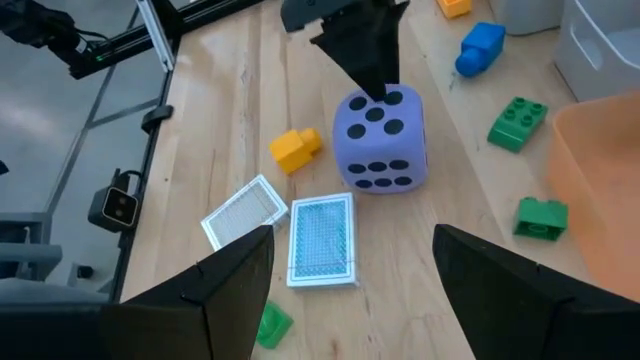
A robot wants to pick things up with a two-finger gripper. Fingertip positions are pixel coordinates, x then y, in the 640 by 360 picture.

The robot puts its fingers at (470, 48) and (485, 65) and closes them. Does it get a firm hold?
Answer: No

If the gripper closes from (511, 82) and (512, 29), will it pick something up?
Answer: No

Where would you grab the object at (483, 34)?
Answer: [[456, 53], [500, 64]]

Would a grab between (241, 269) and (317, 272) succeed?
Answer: No

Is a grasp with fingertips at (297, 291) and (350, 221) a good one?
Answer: No

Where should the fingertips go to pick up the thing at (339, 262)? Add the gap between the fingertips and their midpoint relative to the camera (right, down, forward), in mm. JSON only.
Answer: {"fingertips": [[285, 247], [368, 239]], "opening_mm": 88, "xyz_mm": [4, 61, 321]}

